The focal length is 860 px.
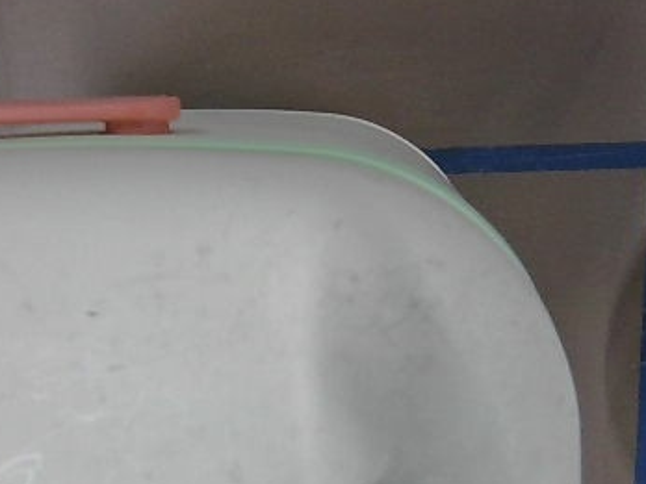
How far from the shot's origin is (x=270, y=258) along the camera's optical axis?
0.511 ft

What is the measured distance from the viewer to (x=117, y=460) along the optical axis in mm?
160

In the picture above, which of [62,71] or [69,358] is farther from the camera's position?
[62,71]

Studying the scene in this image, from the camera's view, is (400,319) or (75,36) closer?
(400,319)

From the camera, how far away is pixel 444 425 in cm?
16.1

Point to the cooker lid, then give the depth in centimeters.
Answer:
(104, 407), 15.9 centimeters

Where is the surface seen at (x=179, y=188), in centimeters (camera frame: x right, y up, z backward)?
(-2.7, 1.0, -16.1)

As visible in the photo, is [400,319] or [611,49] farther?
[611,49]

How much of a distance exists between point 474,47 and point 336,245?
186mm

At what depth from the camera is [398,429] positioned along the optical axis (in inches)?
6.30

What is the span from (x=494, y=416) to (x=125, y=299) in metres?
0.07

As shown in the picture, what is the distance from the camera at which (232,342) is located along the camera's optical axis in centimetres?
15.7

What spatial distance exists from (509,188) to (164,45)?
0.14 metres

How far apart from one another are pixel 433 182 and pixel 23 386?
0.284 ft

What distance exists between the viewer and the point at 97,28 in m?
0.32

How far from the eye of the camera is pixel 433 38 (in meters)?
0.32

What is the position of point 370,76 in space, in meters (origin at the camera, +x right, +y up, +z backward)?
(0.018, 0.062, -0.323)

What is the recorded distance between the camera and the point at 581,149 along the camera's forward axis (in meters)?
0.33
